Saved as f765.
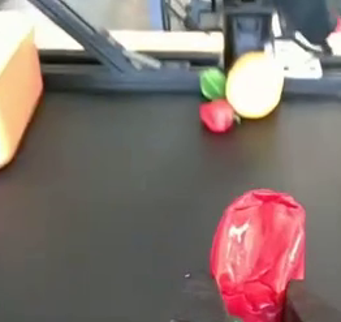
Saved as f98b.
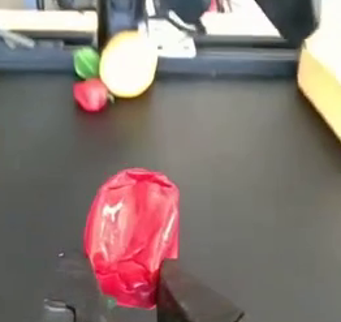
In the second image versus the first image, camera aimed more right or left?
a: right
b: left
a
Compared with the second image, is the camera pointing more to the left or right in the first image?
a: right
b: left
b
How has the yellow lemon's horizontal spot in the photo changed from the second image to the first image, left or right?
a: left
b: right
b
